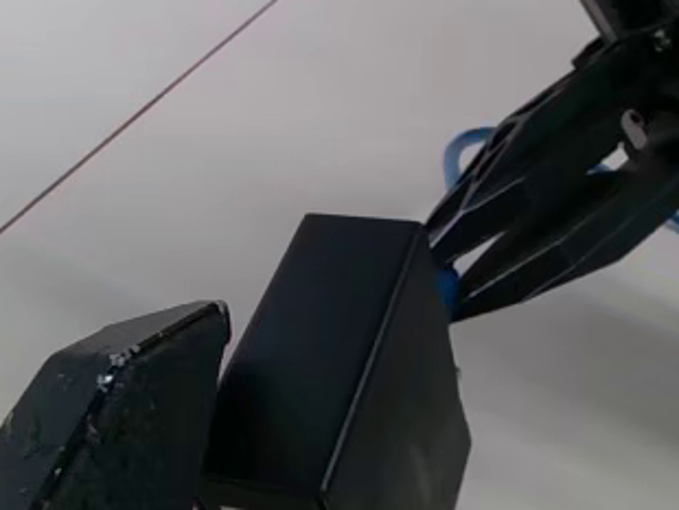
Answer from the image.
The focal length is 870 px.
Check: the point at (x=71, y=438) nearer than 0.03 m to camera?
Nope.
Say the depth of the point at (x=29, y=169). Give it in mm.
260 mm.
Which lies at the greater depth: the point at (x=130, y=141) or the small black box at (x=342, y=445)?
The point at (x=130, y=141).
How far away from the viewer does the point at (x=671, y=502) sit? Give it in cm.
22.4 cm.
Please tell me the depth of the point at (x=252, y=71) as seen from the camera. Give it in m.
0.333 m.
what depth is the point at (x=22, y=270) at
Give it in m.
0.231 m.
